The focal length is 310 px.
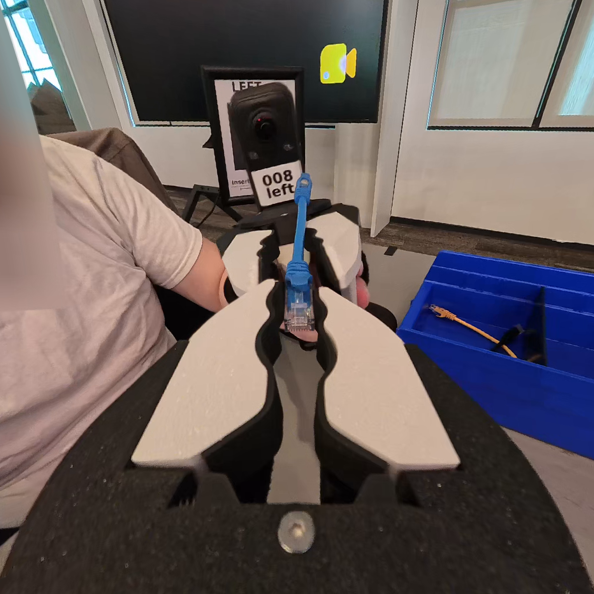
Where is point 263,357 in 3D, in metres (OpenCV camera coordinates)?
(-0.009, 0.017, 0.088)

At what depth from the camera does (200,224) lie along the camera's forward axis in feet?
9.669

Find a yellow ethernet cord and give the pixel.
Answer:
(467,326)

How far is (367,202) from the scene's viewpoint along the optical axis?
272.8 centimetres

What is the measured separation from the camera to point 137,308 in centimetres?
43.2

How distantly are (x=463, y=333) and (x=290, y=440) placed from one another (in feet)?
0.993

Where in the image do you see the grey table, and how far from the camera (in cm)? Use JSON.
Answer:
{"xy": [593, 527], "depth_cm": 24.7}

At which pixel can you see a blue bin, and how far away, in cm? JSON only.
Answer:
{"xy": [532, 405], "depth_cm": 29.2}

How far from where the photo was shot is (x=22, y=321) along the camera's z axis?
0.324 metres

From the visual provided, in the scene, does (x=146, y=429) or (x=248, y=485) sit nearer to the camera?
(x=146, y=429)

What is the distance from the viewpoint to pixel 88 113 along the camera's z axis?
3.601 m

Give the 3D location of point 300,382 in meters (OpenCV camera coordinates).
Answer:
(0.004, 0.111, 0.397)

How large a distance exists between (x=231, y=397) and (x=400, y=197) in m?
3.020

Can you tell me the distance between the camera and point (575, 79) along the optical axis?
6.602ft

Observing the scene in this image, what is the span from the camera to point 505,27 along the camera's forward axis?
208.4cm

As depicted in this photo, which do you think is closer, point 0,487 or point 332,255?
point 332,255

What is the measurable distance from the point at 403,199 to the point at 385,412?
9.867ft

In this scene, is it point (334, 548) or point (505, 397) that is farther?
point (505, 397)

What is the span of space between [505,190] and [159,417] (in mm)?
2925

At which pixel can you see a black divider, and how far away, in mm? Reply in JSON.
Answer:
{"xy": [538, 324], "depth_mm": 371}

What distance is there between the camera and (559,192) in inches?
87.74
